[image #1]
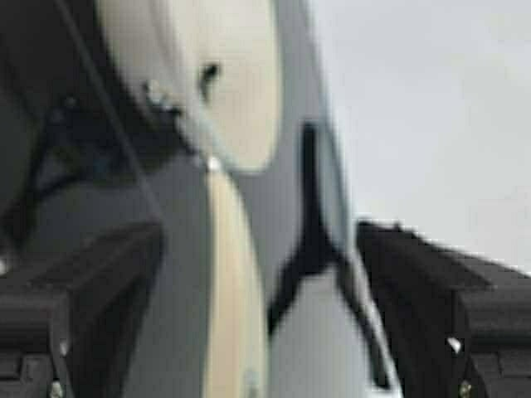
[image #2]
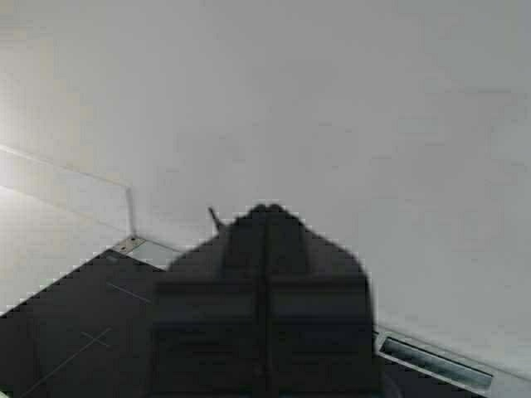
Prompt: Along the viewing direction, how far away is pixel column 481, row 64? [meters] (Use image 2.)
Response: 0.598 meters

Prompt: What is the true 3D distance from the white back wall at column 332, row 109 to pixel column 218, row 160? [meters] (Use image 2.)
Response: 0.231 meters

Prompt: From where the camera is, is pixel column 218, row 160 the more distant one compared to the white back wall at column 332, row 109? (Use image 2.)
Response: yep

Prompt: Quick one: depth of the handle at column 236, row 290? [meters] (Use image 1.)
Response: 0.192 meters

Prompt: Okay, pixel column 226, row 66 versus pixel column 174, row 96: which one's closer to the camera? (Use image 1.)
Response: pixel column 174, row 96

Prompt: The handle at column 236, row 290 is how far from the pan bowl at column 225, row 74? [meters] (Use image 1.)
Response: 0.196 meters

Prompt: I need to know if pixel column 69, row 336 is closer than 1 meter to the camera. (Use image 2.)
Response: yep

